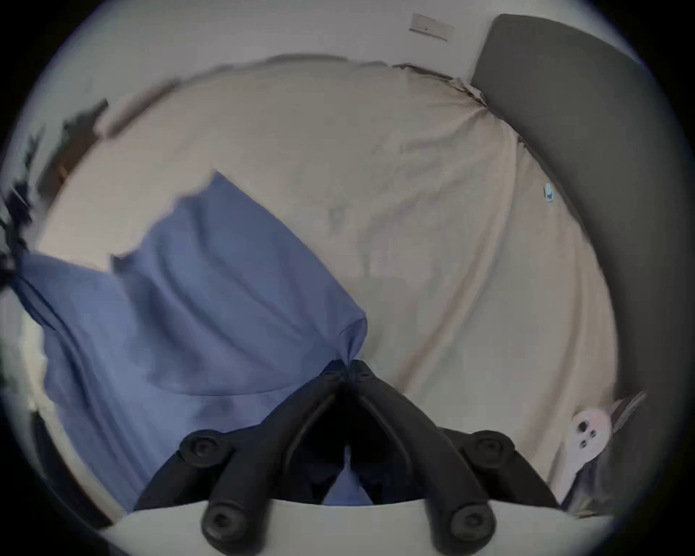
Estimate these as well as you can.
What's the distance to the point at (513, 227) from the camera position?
18.2 centimeters

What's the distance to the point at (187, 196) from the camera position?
16.2 centimeters

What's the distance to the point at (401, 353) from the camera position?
12.5 centimeters

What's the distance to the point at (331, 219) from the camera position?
16.0 centimeters

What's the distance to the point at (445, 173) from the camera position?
20.1 centimeters

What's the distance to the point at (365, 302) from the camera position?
13.6 centimeters

